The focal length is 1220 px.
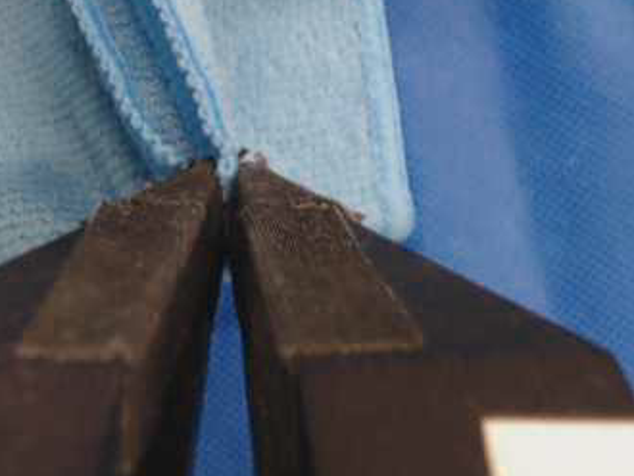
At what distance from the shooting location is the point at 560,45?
20.8 centimetres

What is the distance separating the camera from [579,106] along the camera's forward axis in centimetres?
20.8

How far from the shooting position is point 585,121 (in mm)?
208

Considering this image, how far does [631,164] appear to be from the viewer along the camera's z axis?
20.8 cm

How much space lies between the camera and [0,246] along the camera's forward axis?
0.177 meters

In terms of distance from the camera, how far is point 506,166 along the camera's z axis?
0.680 ft

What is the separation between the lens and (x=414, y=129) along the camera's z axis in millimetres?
207

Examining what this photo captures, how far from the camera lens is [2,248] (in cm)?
17.7

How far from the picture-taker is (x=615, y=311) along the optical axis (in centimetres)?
20.6
